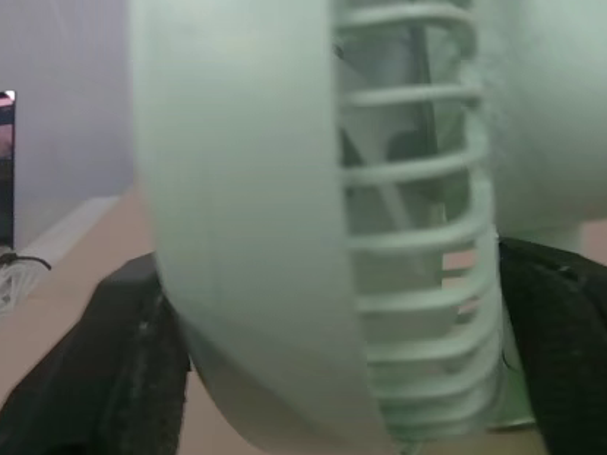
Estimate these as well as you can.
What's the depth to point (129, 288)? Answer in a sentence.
Its depth is about 7.8cm.
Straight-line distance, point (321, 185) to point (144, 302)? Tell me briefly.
Best guess: 2.9cm.
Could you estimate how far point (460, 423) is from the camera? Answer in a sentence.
The camera is 8.1cm from point (460, 423).
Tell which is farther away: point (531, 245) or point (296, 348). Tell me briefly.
Point (531, 245), by depth.
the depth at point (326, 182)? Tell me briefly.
6.3cm or so.
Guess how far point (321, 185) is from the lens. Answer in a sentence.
I'd estimate 6.3cm.
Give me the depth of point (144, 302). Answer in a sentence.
It's roughly 7.5cm from the lens.
